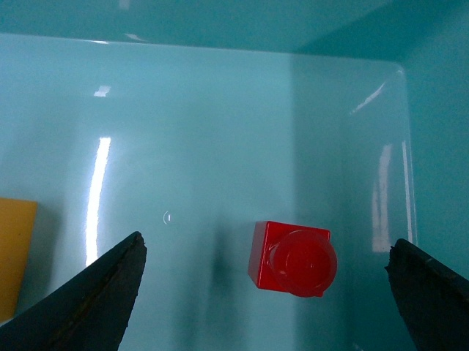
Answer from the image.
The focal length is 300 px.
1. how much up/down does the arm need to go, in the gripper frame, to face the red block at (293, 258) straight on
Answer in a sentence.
That's 1.5 centimeters down, gripper frame.
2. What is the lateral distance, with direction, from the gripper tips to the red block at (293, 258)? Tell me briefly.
Estimate: 1.3 centimeters to the right.
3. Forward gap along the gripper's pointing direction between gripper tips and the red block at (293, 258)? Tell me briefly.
About 1.1 centimeters along the axis.
